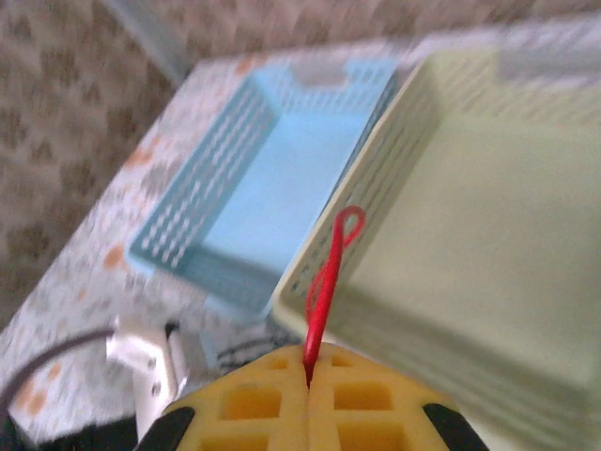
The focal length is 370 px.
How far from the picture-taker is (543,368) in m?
0.252

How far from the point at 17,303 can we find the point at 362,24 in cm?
74.4

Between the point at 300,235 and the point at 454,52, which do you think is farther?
the point at 300,235

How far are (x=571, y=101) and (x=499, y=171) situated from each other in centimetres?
8.2

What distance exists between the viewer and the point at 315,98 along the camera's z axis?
46.1cm

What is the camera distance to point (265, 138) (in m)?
0.517

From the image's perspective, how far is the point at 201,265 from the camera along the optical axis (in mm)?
448

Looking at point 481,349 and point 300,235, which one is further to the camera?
point 300,235

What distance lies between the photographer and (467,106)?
383 mm

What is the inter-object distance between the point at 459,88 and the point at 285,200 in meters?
0.223

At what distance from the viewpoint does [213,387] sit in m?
0.070

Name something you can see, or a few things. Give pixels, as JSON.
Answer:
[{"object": "red cable", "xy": [325, 286]}]

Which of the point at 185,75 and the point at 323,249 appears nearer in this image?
the point at 323,249

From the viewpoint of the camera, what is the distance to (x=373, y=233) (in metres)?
0.360

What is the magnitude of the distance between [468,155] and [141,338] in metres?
0.332

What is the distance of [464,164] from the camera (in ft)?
1.193

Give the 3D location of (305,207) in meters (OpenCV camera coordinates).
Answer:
(0.003, -0.021, 0.424)

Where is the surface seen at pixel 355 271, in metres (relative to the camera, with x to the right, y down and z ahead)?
(0.050, 0.044, 0.352)
